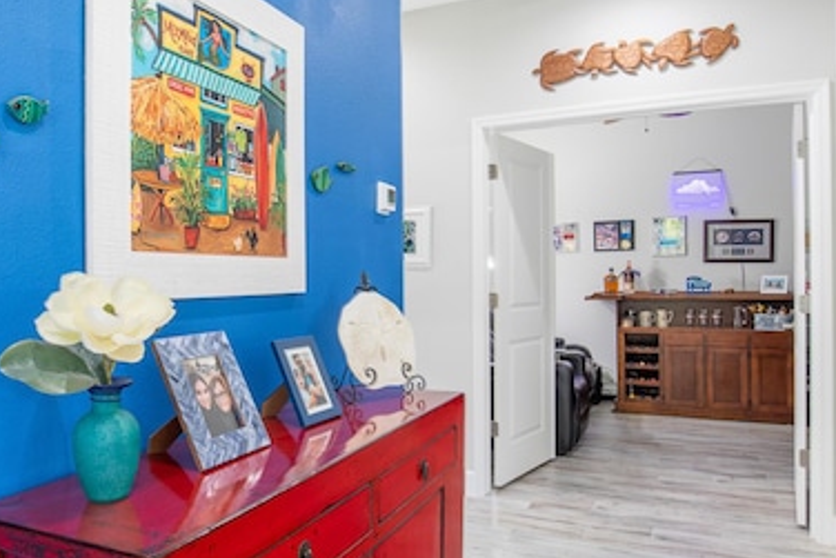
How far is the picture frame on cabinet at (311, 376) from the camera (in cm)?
172.4
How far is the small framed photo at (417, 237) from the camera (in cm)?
407.8
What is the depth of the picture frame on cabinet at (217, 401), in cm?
140.1
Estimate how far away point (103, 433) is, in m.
1.129
